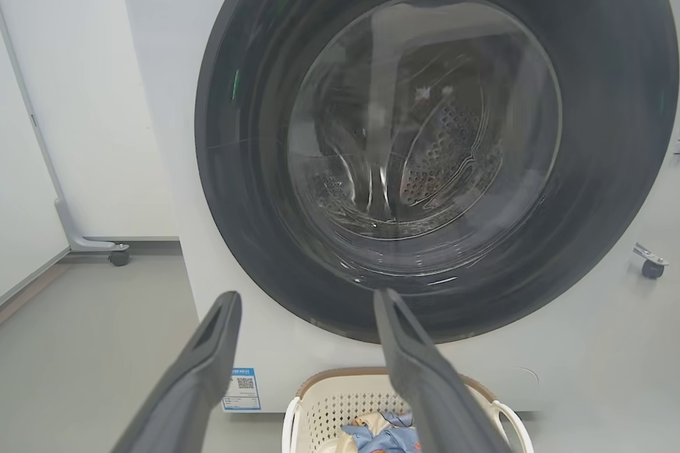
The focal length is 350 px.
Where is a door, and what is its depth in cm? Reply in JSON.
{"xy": [244, 205], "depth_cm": 40.4}
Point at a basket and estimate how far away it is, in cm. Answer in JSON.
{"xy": [328, 407], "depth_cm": 53.7}
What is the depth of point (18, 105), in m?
0.89
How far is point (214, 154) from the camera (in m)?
0.38
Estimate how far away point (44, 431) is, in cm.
59.6
